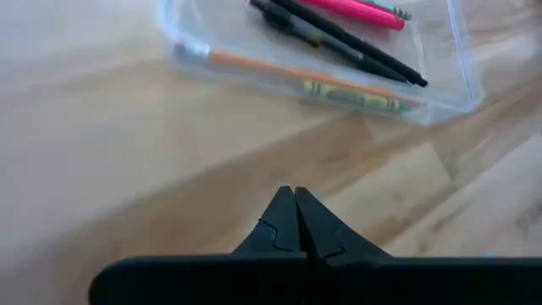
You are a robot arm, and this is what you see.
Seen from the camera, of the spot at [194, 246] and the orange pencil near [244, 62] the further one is the orange pencil near [244, 62].
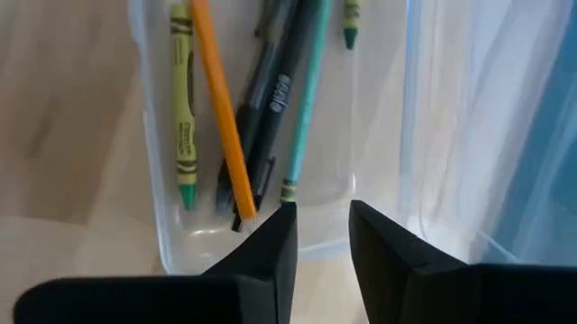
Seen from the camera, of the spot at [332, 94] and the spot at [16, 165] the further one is the spot at [332, 94].
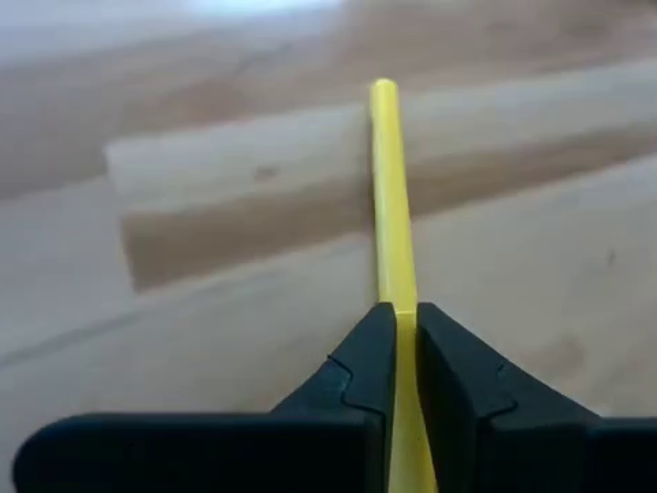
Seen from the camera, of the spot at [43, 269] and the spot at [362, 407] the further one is the spot at [43, 269].
